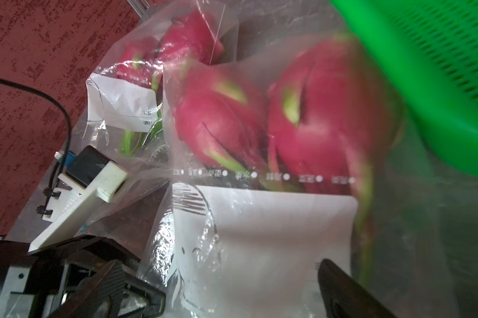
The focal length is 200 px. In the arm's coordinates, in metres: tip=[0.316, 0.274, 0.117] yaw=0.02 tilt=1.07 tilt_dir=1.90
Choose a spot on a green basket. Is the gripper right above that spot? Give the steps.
Green basket: pixel (432, 31)
Going straight down, the gripper lands at: (280, 278)
Offset right in the image ≈ 0.176 m
Offset up in the image ≈ 0.194 m
Image right, in the arm's axes = (cos(yaw), sin(yaw)) = (cos(0.02), sin(0.02)) = (1.000, 0.020)
Image up, in the arm's axes = (-sin(yaw), cos(yaw)) = (-0.020, 1.000)
Move = offset right * image right + offset up * image up = 0.176 * (1.000, 0.020) + 0.194 * (-0.020, 1.000) = (0.172, 0.198) m
New position = tip + move = (0.316, 0.274) + (0.172, 0.198) = (0.488, 0.472) m
Distance to move = sqrt(0.172^2 + 0.198^2) = 0.262 m
Lined up (within 0.02 m)? 0.262 >= 0.02, so no
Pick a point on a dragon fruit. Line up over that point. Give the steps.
Dragon fruit: pixel (135, 66)
Going straight down, the gripper lands at: (280, 278)
Offset right in the image ≈ -0.134 m
Offset up in the image ≈ 0.233 m
Image right, in the arm's axes = (cos(yaw), sin(yaw)) = (cos(0.02), sin(0.02)) = (1.000, 0.020)
Image up, in the arm's axes = (-sin(yaw), cos(yaw)) = (-0.020, 1.000)
Move = offset right * image right + offset up * image up = -0.134 * (1.000, 0.020) + 0.233 * (-0.020, 1.000) = (-0.139, 0.230) m
New position = tip + move = (0.316, 0.274) + (-0.139, 0.230) = (0.177, 0.504) m
Distance to move = sqrt((-0.139)^2 + 0.230^2) = 0.269 m
Lined up before moving (within 0.02 m)? 0.269 >= 0.02, so no
